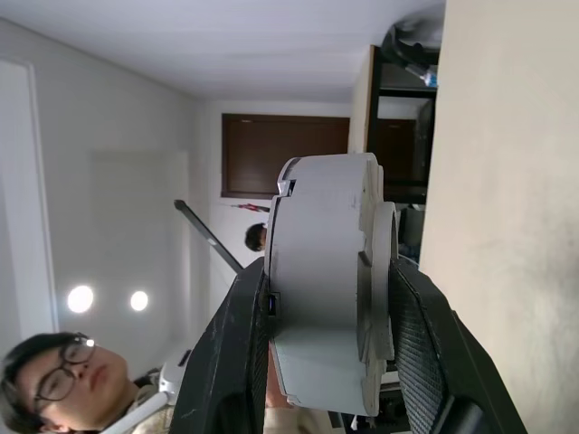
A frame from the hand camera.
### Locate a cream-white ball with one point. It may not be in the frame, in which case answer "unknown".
unknown

### depth of the person at (54, 375)
Report lengths in centimetres. It may not be in the frame, in which case answer "unknown".
That's 63.0 cm.

